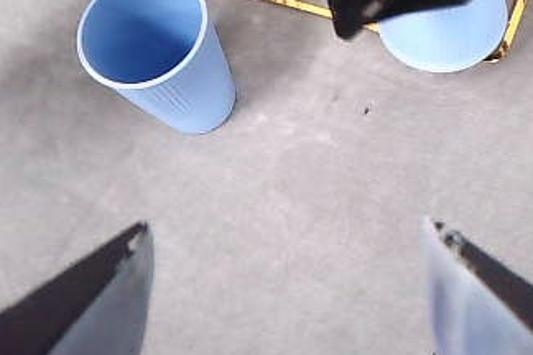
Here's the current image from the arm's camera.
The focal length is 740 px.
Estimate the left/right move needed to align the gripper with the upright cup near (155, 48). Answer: Left 10.2 centimeters.
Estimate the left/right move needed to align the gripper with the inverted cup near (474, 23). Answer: Right 10.0 centimeters.
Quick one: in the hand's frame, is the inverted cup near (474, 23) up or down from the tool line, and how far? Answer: Down 4.3 centimeters.
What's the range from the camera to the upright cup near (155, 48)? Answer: About 51.9 centimeters.
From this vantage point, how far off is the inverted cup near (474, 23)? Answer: About 42.9 centimeters.
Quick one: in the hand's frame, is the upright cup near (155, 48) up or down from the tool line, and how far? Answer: Down 8.4 centimeters.
